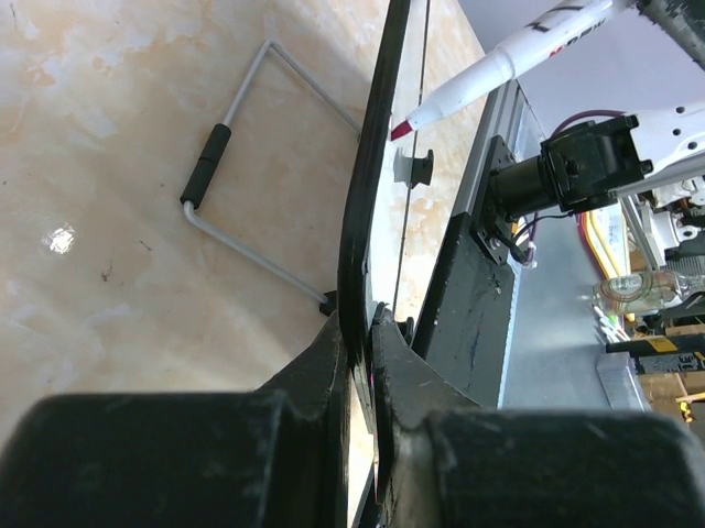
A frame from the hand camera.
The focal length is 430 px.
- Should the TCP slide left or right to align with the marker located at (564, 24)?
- right
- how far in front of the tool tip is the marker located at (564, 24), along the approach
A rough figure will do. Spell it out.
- three centimetres
